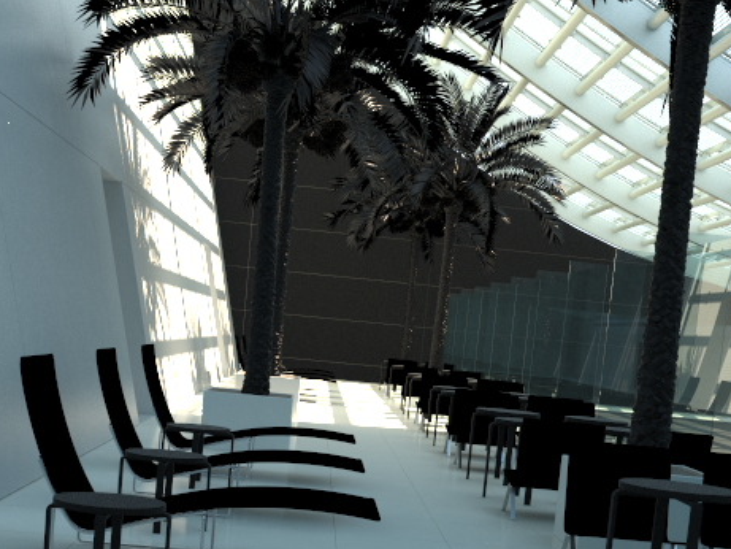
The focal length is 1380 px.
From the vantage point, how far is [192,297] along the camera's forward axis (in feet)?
93.8

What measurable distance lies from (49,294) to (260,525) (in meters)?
4.31

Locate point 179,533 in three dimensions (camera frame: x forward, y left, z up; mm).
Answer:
(9192, 1253, -1735)

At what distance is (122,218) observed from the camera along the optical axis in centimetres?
1995

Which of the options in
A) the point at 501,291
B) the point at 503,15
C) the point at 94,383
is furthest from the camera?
the point at 501,291

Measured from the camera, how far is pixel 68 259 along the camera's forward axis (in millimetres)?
14605

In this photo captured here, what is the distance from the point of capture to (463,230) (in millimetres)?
37299

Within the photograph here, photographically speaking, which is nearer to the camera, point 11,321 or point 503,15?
point 503,15

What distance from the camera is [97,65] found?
51.5 ft

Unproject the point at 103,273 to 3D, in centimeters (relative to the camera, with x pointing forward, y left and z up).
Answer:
(1688, 313, -2)

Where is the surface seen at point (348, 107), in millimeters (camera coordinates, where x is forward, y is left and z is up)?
(18660, 220, 2119)

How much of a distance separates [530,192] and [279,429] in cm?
1709

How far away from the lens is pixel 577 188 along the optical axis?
36927mm

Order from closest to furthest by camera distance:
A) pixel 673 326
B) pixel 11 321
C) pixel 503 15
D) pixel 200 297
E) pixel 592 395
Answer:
pixel 503 15 → pixel 673 326 → pixel 11 321 → pixel 592 395 → pixel 200 297

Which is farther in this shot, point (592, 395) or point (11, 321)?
point (592, 395)

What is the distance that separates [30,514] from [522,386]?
13694 mm

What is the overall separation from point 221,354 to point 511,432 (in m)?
21.9

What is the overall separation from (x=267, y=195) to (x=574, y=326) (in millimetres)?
4790

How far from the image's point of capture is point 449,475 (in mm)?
15002

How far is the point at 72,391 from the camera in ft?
44.5

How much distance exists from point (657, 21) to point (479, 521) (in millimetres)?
12525

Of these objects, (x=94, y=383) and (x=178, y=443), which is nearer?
(x=178, y=443)

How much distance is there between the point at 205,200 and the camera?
3654 centimetres
